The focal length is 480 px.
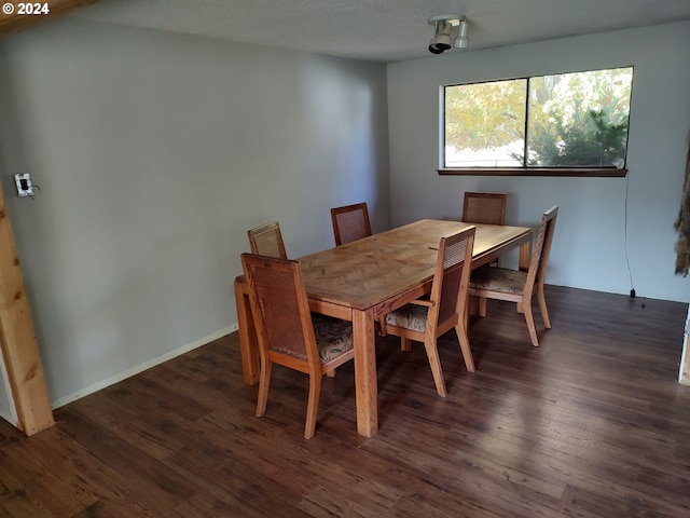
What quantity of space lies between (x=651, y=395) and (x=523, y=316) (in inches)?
47.3

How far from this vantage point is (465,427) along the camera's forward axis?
2344 mm

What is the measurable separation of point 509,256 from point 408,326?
2421mm

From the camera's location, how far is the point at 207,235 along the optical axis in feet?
11.2

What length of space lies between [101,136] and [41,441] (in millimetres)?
1667

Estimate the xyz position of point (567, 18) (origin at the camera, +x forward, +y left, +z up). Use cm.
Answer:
(323, -151, 162)

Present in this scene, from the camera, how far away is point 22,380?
236 cm

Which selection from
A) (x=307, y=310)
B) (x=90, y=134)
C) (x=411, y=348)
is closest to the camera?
(x=307, y=310)

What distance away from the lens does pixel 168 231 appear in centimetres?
317

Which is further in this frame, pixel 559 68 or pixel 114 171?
pixel 559 68

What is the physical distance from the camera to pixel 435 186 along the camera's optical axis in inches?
195

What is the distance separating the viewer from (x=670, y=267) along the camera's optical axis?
12.6ft

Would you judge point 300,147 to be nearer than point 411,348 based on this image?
No

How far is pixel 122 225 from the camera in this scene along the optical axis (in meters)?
2.91

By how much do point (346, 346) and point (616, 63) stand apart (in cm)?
321

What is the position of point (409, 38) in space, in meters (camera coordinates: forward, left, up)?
(3.65, -0.49, 1.68)

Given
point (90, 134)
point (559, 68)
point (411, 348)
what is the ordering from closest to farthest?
point (90, 134), point (411, 348), point (559, 68)

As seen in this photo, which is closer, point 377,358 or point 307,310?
point 307,310

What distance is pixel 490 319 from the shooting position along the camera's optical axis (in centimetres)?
368

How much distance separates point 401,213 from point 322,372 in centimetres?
324

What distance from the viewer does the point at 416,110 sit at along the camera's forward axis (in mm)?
4891

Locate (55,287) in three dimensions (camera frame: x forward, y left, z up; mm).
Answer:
(2648, 1604, -158)

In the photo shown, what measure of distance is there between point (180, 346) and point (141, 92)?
5.55 ft
